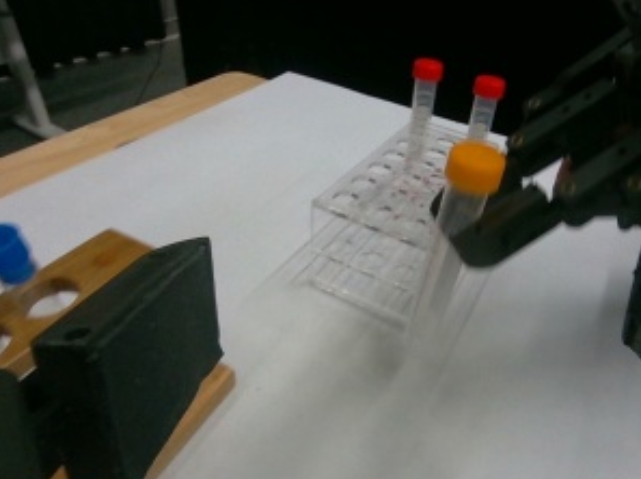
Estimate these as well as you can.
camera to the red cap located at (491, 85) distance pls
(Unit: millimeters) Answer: About 336 millimetres.
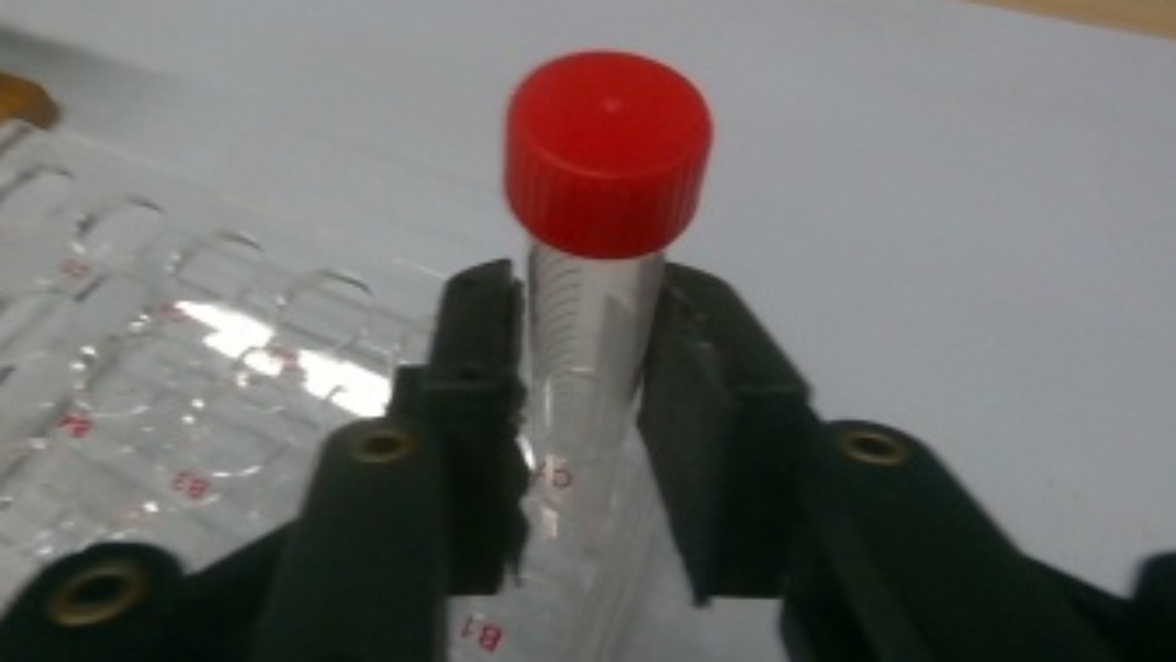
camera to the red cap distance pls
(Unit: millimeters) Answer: About 63 millimetres.
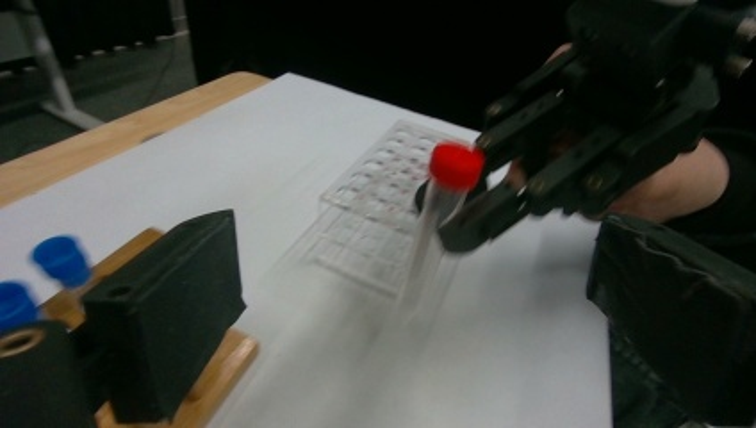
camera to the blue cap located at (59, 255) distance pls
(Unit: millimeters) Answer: About 154 millimetres.
